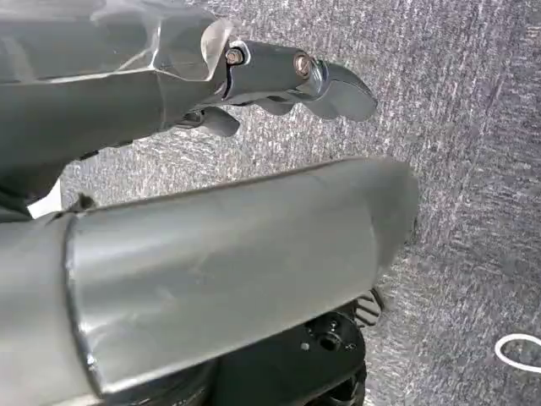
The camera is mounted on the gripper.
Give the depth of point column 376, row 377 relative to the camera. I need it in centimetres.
75.2 cm
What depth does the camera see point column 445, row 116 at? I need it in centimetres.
56.2 cm
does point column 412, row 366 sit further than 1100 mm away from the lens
no
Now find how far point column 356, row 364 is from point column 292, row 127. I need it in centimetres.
50.7 cm
